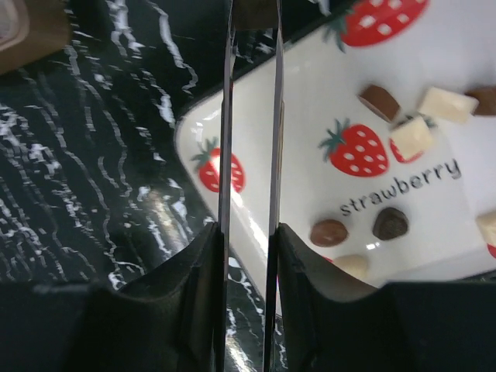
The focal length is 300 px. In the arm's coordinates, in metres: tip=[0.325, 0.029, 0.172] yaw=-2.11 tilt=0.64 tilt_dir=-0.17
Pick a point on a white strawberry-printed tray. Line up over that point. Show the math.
White strawberry-printed tray: pixel (345, 172)
Where the gripper would land: (292, 164)
Gap right in the picture ≈ 0.050 m
Gap up in the picture ≈ -0.006 m
Picture right, in the arm's axes = (cos(yaw), sin(yaw)) = (cos(-2.11), sin(-2.11)) = (-0.513, -0.858)
Picture up, in the arm's axes = (-sin(yaw), cos(yaw)) = (0.858, -0.513)
Move = gap right · picture right + gap up · picture up = 0.050 · (-0.513, -0.858) + (-0.006) · (0.858, -0.513) = (-0.031, -0.040) m
Target = tip + move = (0.325, 0.029) + (-0.031, -0.040) = (0.294, -0.011) m
Distance to move = √((-0.031)² + (-0.040)²) = 0.051 m
Lined up before the move (within 0.02 m)? 0.051 ≥ 0.02, so no
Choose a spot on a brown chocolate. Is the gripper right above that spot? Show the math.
Brown chocolate: pixel (374, 97)
Where the gripper would land: (292, 164)
Gap right in the picture ≈ 0.069 m
Gap up in the picture ≈ 0.062 m
Picture right, in the arm's axes = (cos(yaw), sin(yaw)) = (cos(-2.11), sin(-2.11)) = (-0.513, -0.858)
Picture up, in the arm's axes = (-sin(yaw), cos(yaw)) = (0.858, -0.513)
Move = gap right · picture right + gap up · picture up = 0.069 · (-0.513, -0.858) + 0.062 · (0.858, -0.513) = (0.018, -0.091) m
Target = tip + move = (0.325, 0.029) + (0.018, -0.091) = (0.343, -0.062) m
Distance to move = √(0.018² + (-0.091)²) = 0.093 m
Lined up (within 0.02 m)? 0.093 ≥ 0.02, so no
